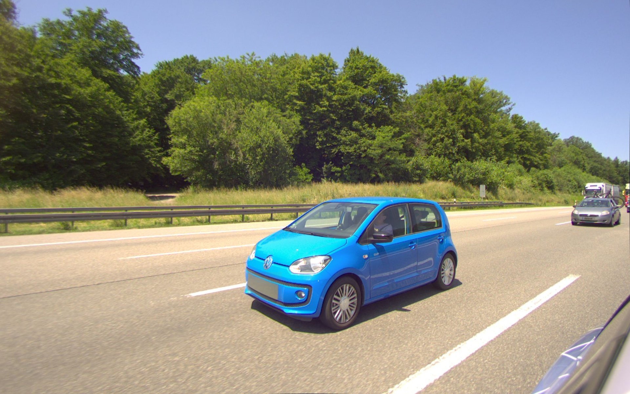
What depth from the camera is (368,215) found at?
18.7ft

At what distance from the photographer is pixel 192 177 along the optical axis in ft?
124

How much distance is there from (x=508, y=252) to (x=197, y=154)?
28.6 m

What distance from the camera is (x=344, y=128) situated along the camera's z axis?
39.7 metres

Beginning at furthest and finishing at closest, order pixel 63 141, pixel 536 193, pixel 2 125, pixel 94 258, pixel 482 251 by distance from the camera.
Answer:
pixel 536 193 → pixel 63 141 → pixel 2 125 → pixel 482 251 → pixel 94 258

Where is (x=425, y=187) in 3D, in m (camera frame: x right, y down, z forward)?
(14.01, -0.61, 39.74)

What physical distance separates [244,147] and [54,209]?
58.7 ft

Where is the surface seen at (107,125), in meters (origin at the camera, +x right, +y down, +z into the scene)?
(-21.33, -6.79, 34.18)

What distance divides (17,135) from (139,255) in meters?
25.5

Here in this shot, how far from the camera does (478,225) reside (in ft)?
56.4

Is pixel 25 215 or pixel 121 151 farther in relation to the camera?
pixel 121 151

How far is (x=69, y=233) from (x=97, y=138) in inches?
873

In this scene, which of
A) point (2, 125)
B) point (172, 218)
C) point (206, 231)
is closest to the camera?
point (206, 231)

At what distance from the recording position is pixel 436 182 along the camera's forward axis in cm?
4174

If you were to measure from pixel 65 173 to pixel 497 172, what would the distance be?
55.6 metres

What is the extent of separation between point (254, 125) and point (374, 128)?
50.9 ft

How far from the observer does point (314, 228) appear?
503 cm

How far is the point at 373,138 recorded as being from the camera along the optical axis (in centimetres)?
4291

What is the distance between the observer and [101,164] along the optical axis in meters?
29.9

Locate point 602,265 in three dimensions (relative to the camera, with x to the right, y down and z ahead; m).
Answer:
(6.32, 1.51, 7.05)

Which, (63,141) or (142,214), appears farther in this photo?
(63,141)

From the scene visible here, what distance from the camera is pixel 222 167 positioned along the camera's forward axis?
33650mm

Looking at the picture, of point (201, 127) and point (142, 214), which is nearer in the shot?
point (142, 214)
